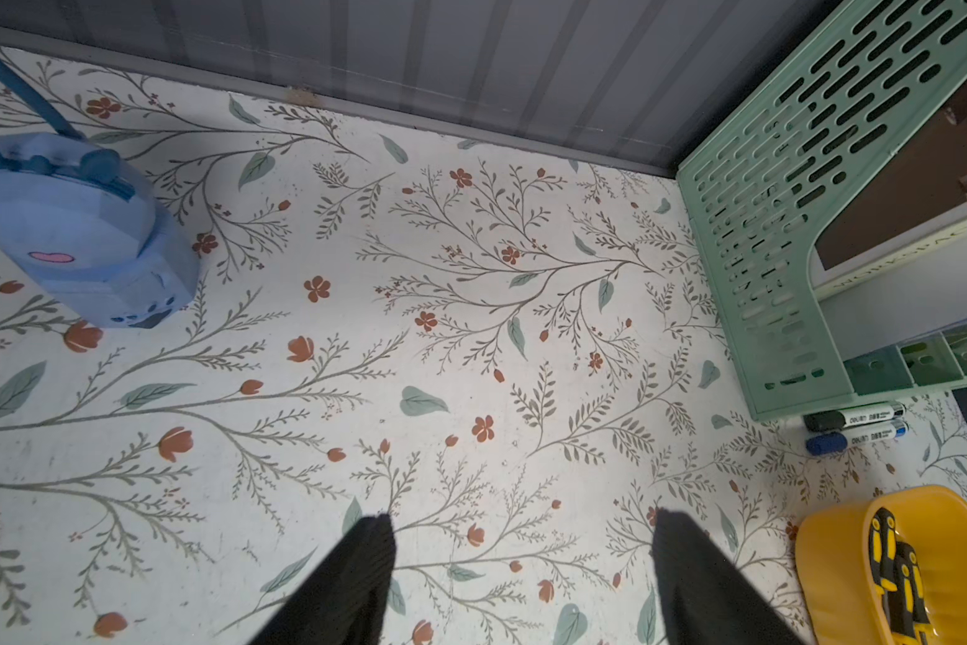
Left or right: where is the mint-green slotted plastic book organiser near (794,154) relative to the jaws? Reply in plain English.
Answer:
Relative to the end effector, the mint-green slotted plastic book organiser near (794,154) falls on the right.
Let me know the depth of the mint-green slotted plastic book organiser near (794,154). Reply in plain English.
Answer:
The mint-green slotted plastic book organiser near (794,154) is at a depth of 33.8 centimetres.
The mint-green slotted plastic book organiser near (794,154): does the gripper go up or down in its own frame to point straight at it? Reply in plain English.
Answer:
In the gripper frame, pointing straight at the mint-green slotted plastic book organiser near (794,154) requires the gripper to move up.
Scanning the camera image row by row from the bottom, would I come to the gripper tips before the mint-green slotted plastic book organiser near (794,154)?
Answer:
Yes.
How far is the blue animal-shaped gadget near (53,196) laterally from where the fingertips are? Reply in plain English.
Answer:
Lining my fingers up with the blue animal-shaped gadget near (53,196) takes a sideways move of 17.6 centimetres left.
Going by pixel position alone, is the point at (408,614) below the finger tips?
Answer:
Yes.
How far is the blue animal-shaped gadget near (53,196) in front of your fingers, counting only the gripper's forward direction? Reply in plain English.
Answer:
Moving straight along its axis, the tool tip reaches the level of the blue animal-shaped gadget near (53,196) after 9.5 centimetres.
